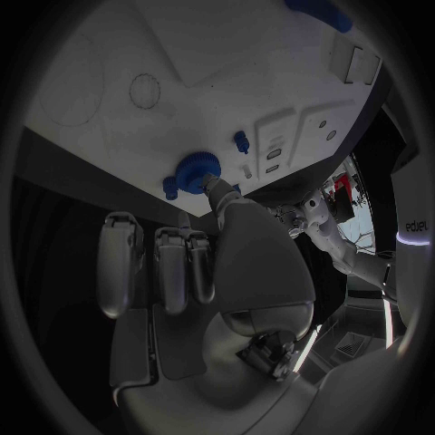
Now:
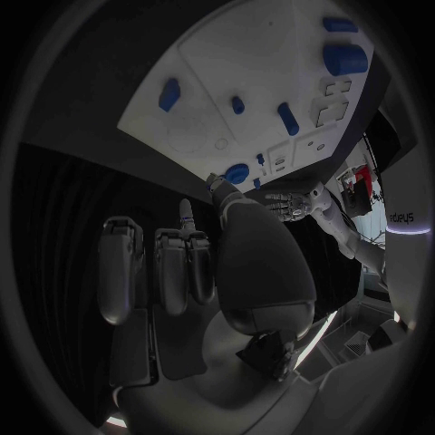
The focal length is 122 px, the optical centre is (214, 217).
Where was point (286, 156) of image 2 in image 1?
[285, 143]
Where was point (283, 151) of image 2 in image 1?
[282, 131]
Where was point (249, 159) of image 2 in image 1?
[220, 144]
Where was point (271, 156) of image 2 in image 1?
[261, 138]
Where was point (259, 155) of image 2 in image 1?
[240, 134]
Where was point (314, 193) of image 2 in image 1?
[311, 204]
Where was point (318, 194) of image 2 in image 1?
[316, 205]
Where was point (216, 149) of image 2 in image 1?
[138, 111]
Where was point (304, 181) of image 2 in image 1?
[294, 191]
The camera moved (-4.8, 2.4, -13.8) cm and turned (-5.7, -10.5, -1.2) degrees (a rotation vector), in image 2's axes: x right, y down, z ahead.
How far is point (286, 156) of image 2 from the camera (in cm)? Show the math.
Same point in image 1: (285, 143)
Lens distortion: too large to triangulate
Depth by eye ≈ 25.2 cm
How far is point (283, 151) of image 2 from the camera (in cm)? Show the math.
Same point in image 1: (282, 131)
Lens distortion: too large to triangulate
Depth by eye ≈ 23.4 cm
